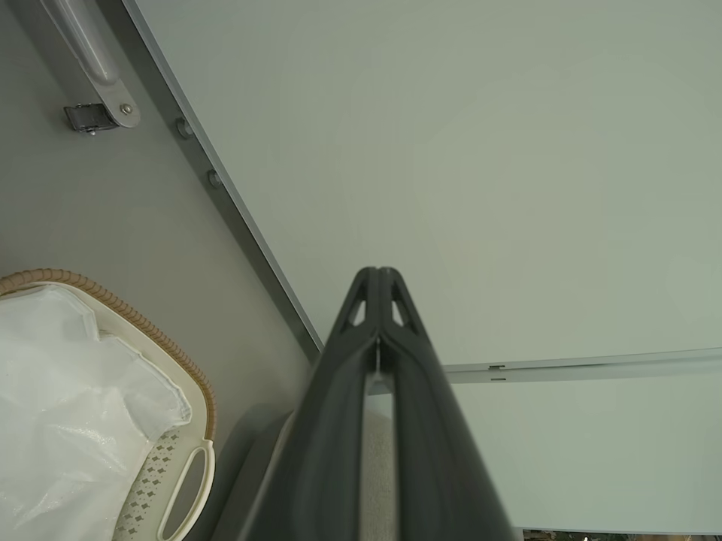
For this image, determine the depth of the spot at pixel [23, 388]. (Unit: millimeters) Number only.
361
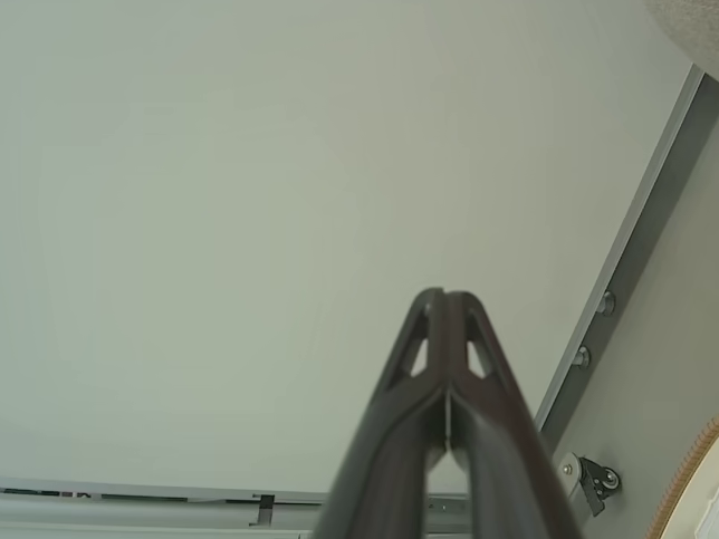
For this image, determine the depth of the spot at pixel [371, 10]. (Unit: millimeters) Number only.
560
